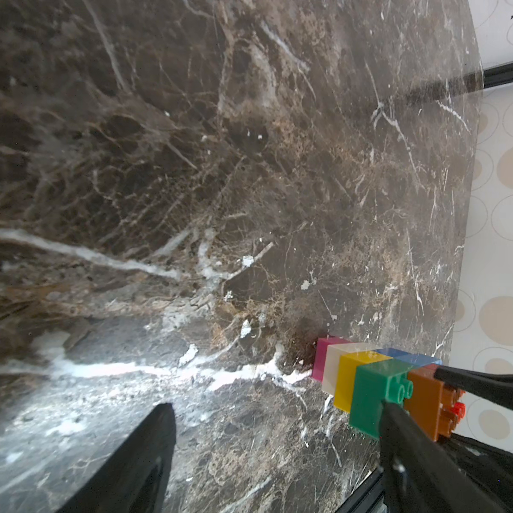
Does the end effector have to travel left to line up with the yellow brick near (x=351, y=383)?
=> no
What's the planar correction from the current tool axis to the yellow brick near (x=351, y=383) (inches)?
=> right: 1.8 inches, then down: 2.1 inches
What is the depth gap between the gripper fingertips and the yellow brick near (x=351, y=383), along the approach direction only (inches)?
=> roughly 2.3 inches
